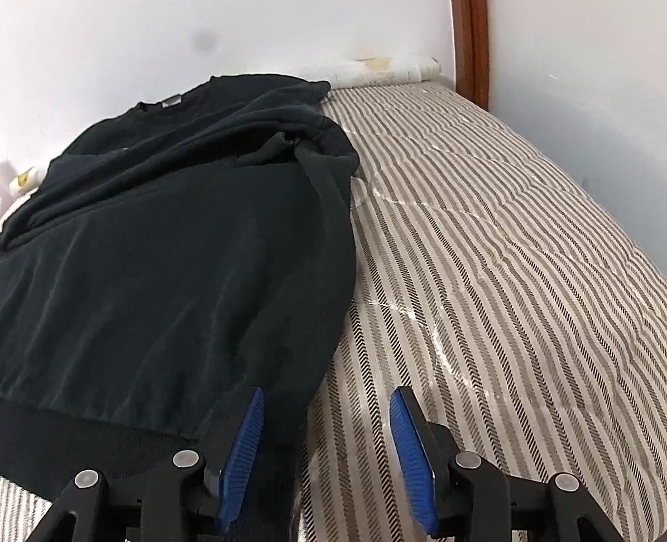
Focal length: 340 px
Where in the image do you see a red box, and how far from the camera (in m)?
Red box not visible
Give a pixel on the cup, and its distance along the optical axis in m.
Cup not found
Tell me the distance from the viewpoint to the surface at (x=533, y=345).
About 0.142m
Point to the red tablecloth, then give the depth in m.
No red tablecloth in this image
i need the depth for the surface at (x=518, y=334)
About 0.148m
